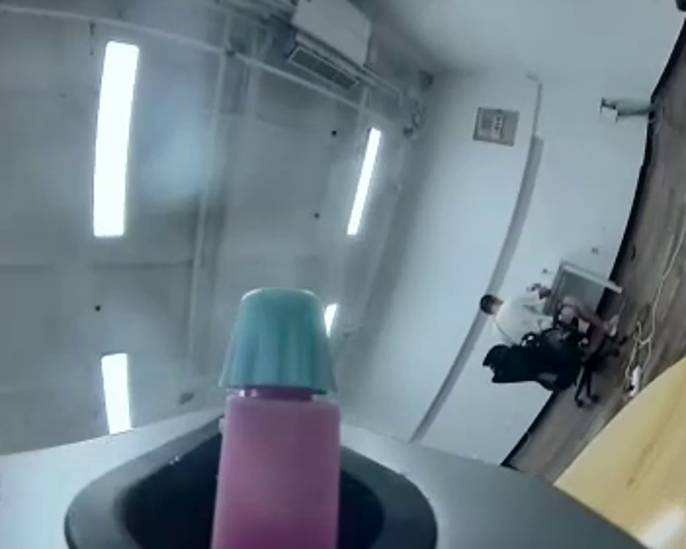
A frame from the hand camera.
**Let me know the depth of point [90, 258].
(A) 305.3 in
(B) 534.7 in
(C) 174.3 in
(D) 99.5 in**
D

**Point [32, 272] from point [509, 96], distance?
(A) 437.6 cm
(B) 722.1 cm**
B

